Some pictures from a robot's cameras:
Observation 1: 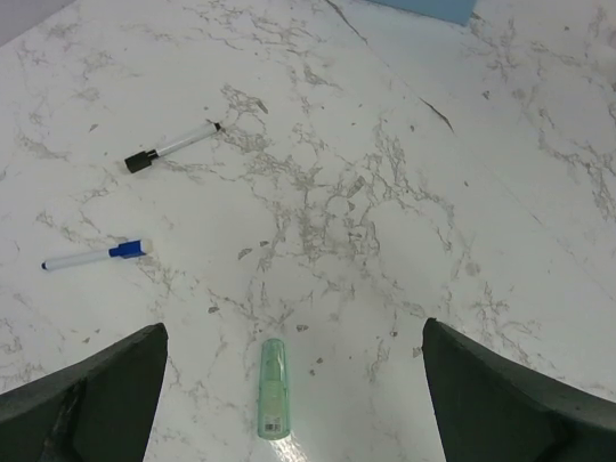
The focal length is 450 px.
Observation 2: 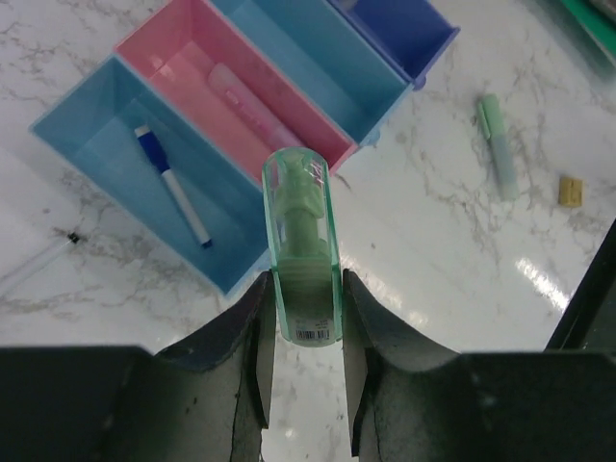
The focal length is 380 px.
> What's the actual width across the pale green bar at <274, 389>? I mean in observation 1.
It measures about 0.025 m.
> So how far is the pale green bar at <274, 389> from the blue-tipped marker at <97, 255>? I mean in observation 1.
Best guess: 0.223 m.
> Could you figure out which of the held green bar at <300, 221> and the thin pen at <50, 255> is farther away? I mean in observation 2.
The thin pen is the farther one.
